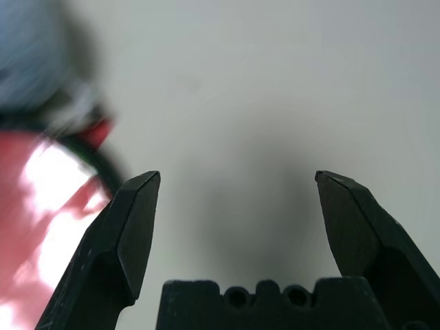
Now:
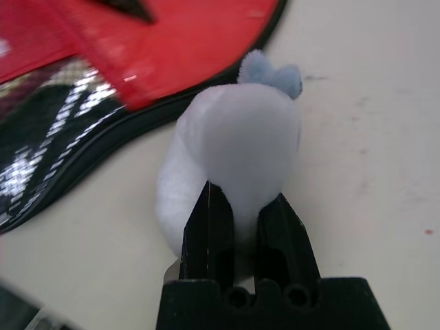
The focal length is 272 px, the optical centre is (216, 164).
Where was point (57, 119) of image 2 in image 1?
out of view
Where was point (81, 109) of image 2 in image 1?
out of view
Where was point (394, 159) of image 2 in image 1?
out of view
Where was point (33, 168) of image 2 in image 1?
out of view
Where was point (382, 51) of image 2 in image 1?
[253, 276]
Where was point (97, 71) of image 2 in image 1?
out of view
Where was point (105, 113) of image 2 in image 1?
out of view
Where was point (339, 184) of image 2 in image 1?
out of view
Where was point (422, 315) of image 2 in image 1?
out of view
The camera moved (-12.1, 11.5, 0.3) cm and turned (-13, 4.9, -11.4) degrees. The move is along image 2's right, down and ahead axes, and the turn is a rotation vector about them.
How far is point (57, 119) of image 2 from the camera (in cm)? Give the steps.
In image 1: out of view, so can't triangulate
Depth by eye ~ 14.3 cm
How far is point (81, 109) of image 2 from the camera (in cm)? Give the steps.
In image 1: out of view, so can't triangulate
Depth by eye ~ 14.6 cm
